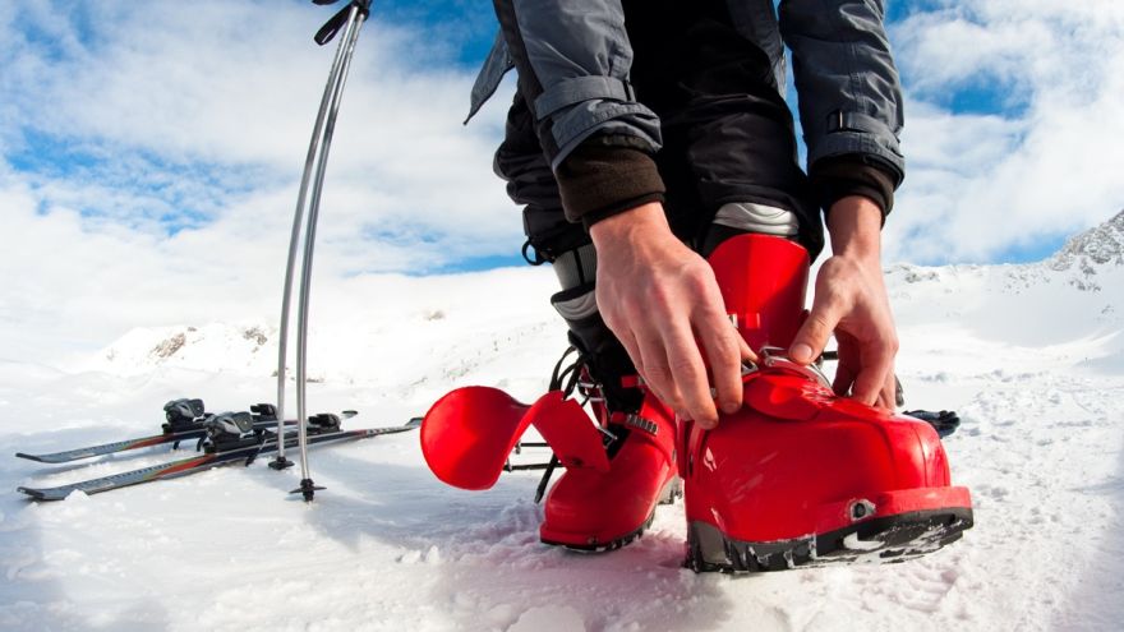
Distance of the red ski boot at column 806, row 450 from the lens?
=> The distance between the lens and the red ski boot at column 806, row 450 is 57.7 centimeters.
